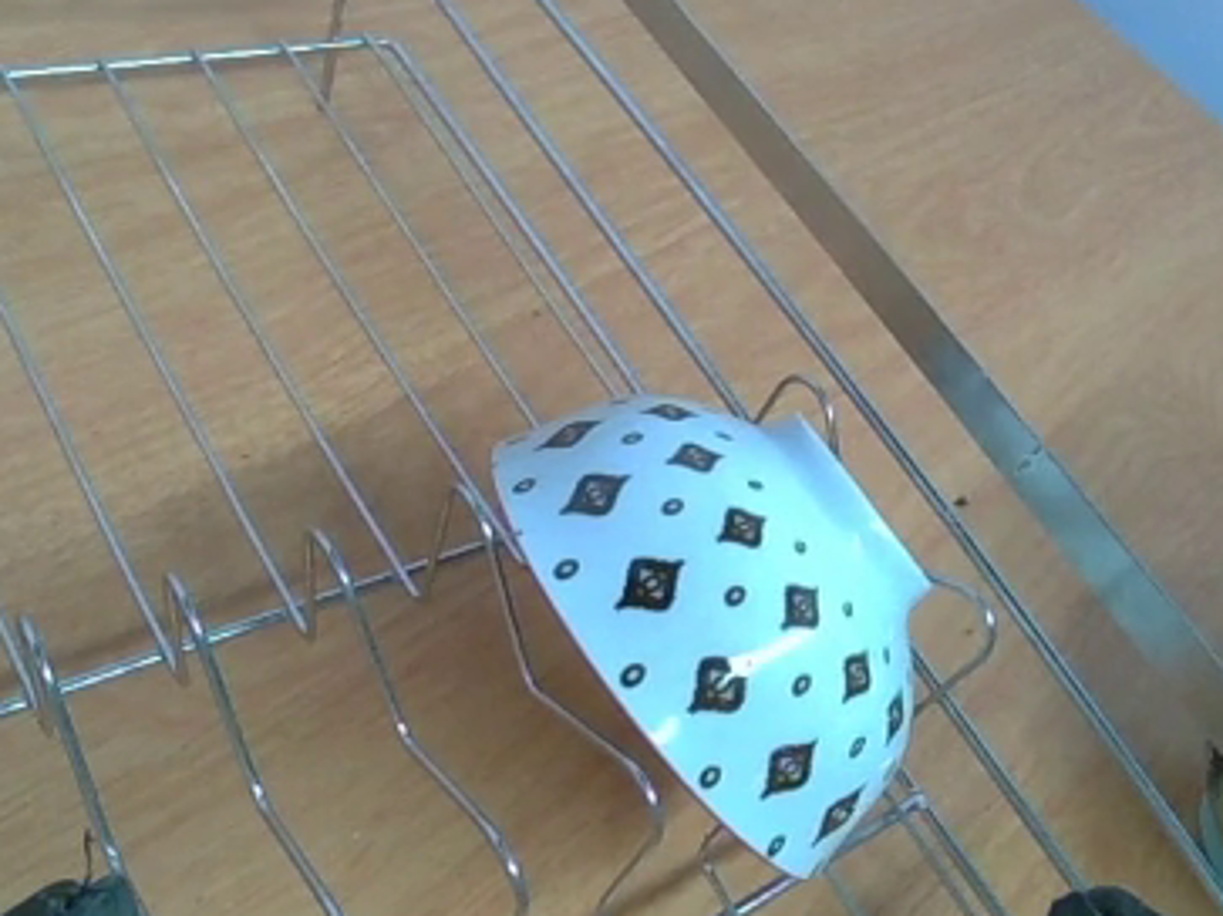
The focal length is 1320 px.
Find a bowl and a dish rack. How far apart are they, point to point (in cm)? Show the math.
Bowl: pixel (709, 553), depth ≈ 24.8 cm
Dish rack: pixel (58, 385), depth ≈ 35.1 cm
Offset across the image ≈ 16.8 cm
Depth offset = 35.1 - 24.8 = 10.3 cm
Total distance = √(offset across the image² + depth offset²) = √(16.8² + 10.3²) = 19.7 cm
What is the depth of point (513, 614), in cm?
36.1
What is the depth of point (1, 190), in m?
0.382
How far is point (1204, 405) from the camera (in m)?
0.550
